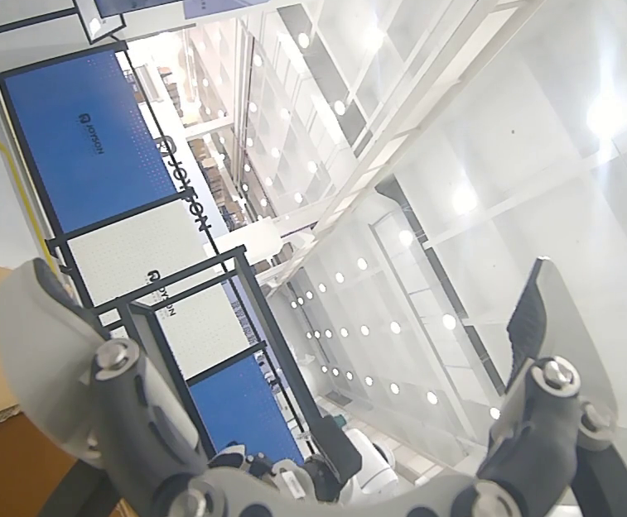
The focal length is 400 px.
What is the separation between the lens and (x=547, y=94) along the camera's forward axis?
4.57 m

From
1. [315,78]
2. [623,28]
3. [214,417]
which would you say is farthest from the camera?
[315,78]

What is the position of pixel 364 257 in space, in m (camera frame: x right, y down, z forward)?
(0.909, -0.015, 7.113)

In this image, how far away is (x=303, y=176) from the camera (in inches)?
272.58

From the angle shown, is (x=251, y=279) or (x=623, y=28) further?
(x=623, y=28)

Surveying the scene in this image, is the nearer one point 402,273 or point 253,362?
point 253,362

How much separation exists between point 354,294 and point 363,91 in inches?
136.22

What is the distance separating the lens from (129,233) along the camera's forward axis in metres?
3.10

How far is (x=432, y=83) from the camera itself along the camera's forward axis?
16.803 feet

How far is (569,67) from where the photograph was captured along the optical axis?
4.31 metres

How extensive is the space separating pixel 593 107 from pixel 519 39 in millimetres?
1333

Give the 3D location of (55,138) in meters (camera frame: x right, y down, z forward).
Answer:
(-1.975, -0.920, 3.073)

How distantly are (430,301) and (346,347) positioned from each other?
1.81 m

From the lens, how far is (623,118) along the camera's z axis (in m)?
4.02

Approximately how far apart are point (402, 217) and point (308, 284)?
2135mm

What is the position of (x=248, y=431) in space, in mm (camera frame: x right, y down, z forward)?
(-490, 1300, 3038)

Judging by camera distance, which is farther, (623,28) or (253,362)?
(623,28)

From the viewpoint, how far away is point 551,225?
4735mm

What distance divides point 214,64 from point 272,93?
3.225 ft

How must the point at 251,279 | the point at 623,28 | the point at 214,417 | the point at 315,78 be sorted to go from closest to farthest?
the point at 251,279, the point at 214,417, the point at 623,28, the point at 315,78

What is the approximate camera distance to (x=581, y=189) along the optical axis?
4470 mm

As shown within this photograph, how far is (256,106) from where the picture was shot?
661.0cm

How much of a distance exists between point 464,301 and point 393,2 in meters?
4.30
